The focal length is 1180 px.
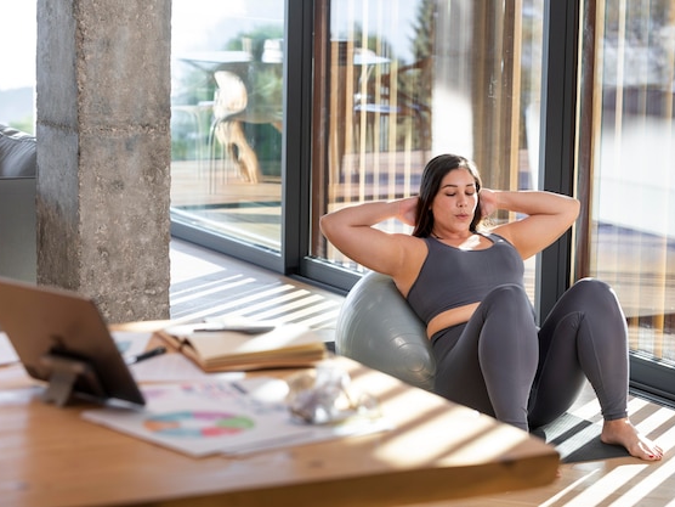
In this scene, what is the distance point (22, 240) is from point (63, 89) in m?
0.74

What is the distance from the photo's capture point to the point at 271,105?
22.6 feet

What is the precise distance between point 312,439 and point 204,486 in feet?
0.70

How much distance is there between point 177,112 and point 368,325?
186 inches

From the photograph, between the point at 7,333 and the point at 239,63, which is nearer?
the point at 7,333

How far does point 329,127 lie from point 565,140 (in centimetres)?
197

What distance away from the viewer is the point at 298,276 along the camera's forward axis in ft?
21.8

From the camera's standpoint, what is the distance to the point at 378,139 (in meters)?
6.04

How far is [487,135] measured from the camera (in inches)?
207

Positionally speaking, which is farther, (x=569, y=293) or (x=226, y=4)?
(x=226, y=4)

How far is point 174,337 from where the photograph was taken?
2.01 metres

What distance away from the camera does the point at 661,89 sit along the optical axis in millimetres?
4304

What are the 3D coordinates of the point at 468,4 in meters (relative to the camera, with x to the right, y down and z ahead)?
(0.58, -1.11, 5.26)

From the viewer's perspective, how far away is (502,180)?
518 cm

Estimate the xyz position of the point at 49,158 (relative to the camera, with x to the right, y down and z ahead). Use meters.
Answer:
(-0.99, -0.33, 4.07)

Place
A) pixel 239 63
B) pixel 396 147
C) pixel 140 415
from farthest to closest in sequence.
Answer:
pixel 239 63
pixel 396 147
pixel 140 415

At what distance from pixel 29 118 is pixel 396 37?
4.77 m

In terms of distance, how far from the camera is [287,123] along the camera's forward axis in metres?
6.61

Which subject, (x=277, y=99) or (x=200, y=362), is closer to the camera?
(x=200, y=362)

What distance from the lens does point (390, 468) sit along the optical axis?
143cm

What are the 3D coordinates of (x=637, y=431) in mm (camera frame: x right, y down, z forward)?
(949, 560, 3713)

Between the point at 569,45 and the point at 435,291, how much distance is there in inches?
61.3

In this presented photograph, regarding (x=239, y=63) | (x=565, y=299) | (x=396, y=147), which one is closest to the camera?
(x=565, y=299)
